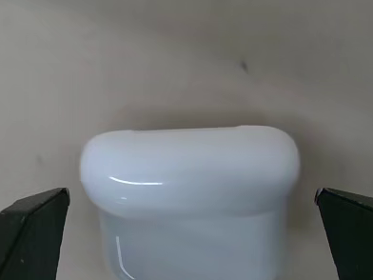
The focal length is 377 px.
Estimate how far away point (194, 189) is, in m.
0.084
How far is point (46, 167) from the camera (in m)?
0.112
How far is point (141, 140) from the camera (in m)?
0.090
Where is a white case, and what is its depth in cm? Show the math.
Pixel: (190, 209)
Edges: (99, 211), (286, 211)
Size in pixels = 286 - 99 = 187 px
True size ≈ 4.6 cm
Distance = focal length * true size / size in pixels = 377 * 4.6 / 187 = 9.3 cm
